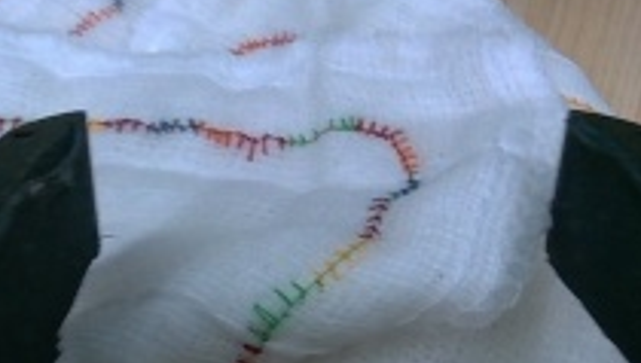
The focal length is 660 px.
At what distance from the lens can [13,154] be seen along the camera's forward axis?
0.083 meters

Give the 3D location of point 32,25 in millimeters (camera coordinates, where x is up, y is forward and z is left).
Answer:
(43, 176, 79)

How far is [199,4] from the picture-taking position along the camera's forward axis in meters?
0.174

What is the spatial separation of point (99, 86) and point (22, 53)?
1.07 inches

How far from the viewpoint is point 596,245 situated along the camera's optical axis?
8.8 cm

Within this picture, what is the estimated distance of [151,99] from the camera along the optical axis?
0.474ft

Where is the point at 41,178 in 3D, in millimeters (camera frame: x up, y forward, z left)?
(0, 80, 34)

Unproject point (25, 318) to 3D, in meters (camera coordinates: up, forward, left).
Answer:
(-0.016, 0.075, 0.034)

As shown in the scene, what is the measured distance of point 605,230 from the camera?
86 mm

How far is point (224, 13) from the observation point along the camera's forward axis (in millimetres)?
173

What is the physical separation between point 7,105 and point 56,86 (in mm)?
12

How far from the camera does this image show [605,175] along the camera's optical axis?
0.086 meters

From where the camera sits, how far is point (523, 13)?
0.187m

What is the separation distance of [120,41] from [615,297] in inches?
5.27

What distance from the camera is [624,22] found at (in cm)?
18.5
